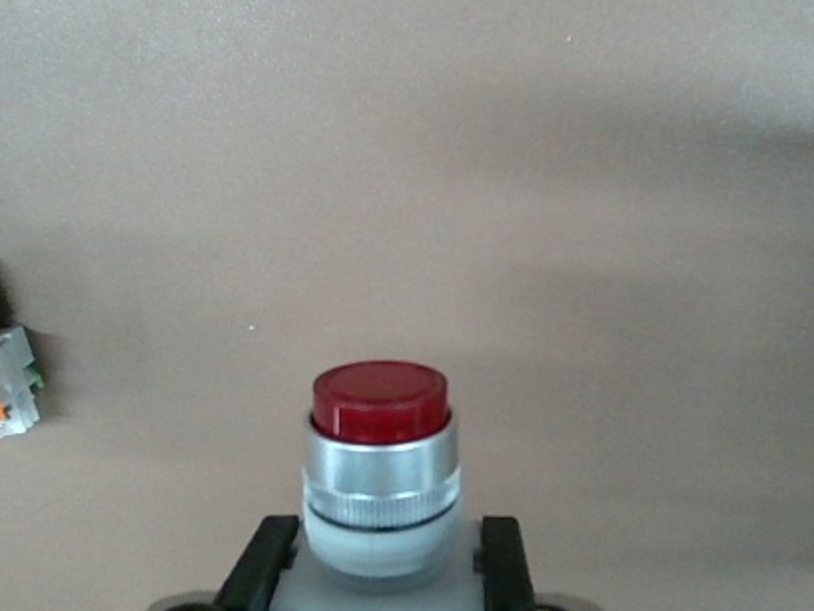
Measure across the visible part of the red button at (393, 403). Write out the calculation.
Physical size ~ 2.3 cm
Edges: (314, 403), (447, 403)
Apparent size = 447 - 314 = 133 px
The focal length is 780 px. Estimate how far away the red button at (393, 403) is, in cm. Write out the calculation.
Distance = focal length * physical size / apparent size = 780 * 2.3 / 133 = 13.5 cm
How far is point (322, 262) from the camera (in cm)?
27.3
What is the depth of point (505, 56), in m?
0.253
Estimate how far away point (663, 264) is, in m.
0.274
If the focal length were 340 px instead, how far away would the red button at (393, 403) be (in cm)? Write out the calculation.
Distance = focal length * physical size / apparent size = 340 * 2.3 / 133 = 5.9 cm
